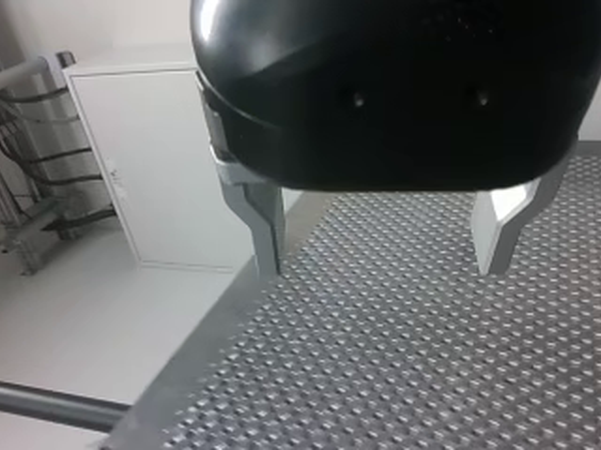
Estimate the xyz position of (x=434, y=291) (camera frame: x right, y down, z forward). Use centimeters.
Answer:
(14.4, 7.2, 60.3)

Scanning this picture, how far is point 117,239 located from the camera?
2.358 meters

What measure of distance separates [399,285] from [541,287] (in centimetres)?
14.8

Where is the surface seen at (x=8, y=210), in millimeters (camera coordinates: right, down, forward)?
(-1129, -53, 2302)

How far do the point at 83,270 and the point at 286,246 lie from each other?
1.662 metres

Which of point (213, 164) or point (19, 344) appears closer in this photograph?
point (213, 164)

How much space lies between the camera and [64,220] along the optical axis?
2378 millimetres

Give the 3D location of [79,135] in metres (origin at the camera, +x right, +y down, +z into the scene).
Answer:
(-0.805, -0.325, 2.167)

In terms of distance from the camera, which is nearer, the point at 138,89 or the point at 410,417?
the point at 410,417

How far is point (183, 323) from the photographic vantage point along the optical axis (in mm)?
1783

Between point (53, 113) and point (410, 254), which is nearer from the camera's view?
point (410, 254)

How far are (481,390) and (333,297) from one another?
0.658 ft

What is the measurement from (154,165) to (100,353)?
1.928ft

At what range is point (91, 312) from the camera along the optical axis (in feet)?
6.362

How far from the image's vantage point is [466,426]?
44.5cm

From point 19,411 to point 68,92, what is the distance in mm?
1699

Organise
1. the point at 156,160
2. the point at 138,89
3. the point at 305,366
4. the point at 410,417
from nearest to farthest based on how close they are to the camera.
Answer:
the point at 410,417, the point at 305,366, the point at 138,89, the point at 156,160

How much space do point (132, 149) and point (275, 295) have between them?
4.182 feet

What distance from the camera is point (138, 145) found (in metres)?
1.768

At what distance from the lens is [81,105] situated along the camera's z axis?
177.6cm

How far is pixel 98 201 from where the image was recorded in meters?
2.339

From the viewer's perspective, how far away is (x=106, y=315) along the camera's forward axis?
190.6cm

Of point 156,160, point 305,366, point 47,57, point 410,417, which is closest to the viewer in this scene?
point 410,417
